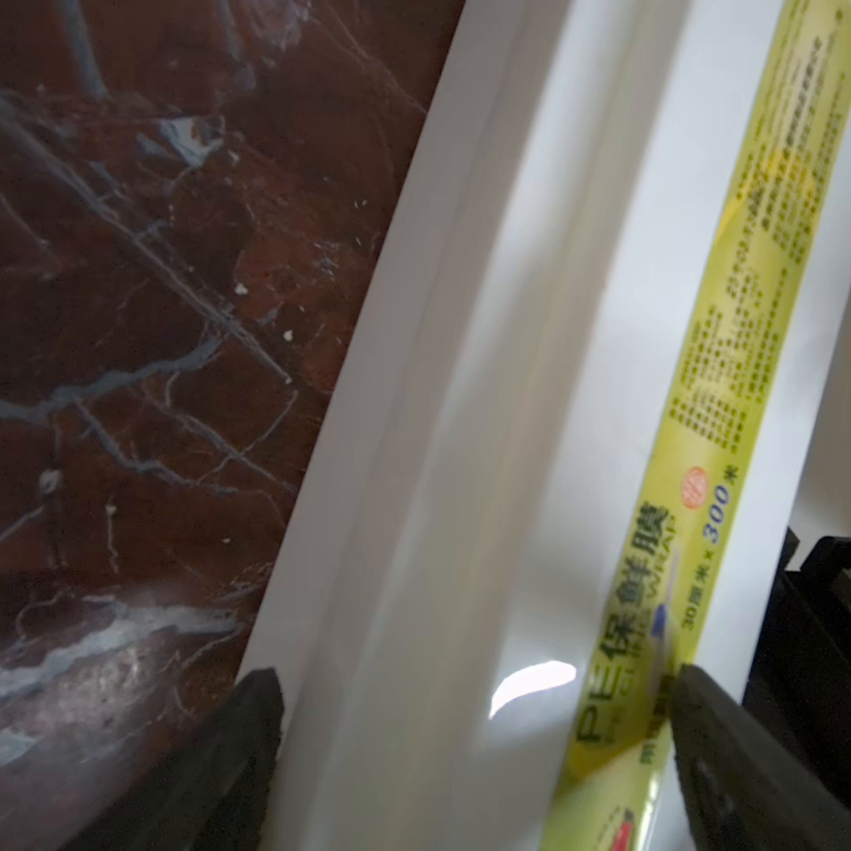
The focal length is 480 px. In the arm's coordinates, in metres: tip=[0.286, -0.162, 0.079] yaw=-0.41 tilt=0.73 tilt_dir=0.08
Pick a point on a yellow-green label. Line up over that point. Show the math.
Yellow-green label: pixel (619, 746)
Going straight down, the gripper lands at: (472, 692)
Error right in the image: about 0.020 m
Error up in the image: about -0.008 m
Image right, in the arm's axes = (cos(yaw), sin(yaw)) = (cos(-0.41), sin(-0.41)) = (0.917, -0.399)
Image up, in the arm's axes = (-sin(yaw), cos(yaw)) = (0.399, 0.917)
Move = error right * image right + error up * image up = 0.020 * (0.917, -0.399) + (-0.008) * (0.399, 0.917) = (0.015, -0.015) m
New position = tip + move = (0.286, -0.162) + (0.015, -0.015) = (0.301, -0.177) m
Distance to move = sqrt(0.015^2 + (-0.015)^2) = 0.021 m
Lined up to begin with (within 0.02 m)? 0.021 >= 0.02, so no
